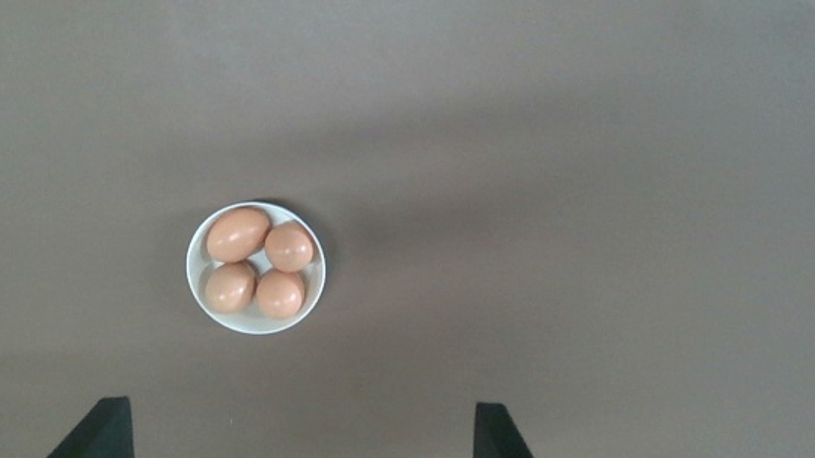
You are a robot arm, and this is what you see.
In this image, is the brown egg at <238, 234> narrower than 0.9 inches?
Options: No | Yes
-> No
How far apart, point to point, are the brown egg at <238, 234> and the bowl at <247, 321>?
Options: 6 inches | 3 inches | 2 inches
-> 3 inches
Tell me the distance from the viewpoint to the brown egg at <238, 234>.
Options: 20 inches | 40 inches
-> 20 inches
